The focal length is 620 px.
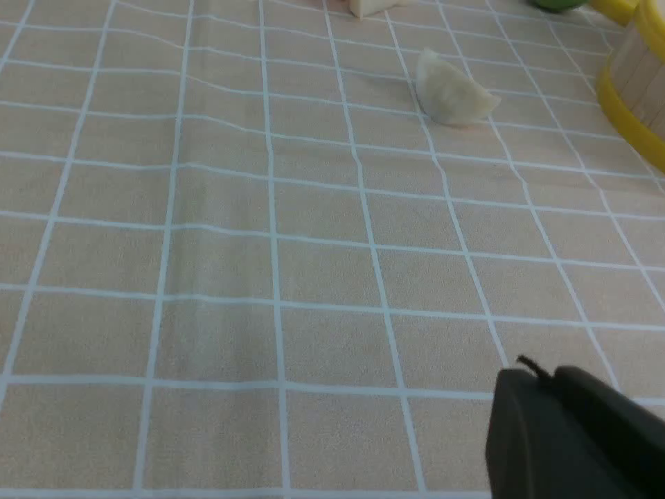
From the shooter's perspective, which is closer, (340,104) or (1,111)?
(1,111)

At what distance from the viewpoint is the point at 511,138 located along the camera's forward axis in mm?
393

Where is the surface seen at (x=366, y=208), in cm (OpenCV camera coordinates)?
(1.7, -2.1, 31.6)

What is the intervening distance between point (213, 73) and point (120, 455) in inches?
9.47

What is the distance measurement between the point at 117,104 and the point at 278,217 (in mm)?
112

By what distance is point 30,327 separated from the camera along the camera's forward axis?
0.740 ft

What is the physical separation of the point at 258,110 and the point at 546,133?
0.185 metres

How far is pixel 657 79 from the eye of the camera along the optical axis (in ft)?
1.312

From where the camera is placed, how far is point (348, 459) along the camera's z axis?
21.9 cm

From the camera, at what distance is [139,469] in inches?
7.84

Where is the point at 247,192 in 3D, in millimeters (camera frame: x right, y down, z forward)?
(-41, -28, 304)

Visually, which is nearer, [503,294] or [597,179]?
[503,294]

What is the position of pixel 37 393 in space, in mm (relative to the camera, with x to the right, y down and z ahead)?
(-101, 49, 209)

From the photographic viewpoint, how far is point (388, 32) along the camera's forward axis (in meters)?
0.457

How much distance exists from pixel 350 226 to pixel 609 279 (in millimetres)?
133

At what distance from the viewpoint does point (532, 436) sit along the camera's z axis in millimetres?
94

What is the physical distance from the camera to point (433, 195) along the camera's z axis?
0.337 metres

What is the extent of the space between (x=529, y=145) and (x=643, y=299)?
0.121 metres

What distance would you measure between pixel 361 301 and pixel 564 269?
0.113 metres

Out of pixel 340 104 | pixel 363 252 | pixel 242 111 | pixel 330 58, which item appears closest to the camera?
pixel 363 252

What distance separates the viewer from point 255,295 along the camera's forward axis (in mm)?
260

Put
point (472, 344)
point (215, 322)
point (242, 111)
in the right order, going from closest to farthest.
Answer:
point (215, 322) → point (472, 344) → point (242, 111)

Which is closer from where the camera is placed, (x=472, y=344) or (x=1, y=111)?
(x=472, y=344)
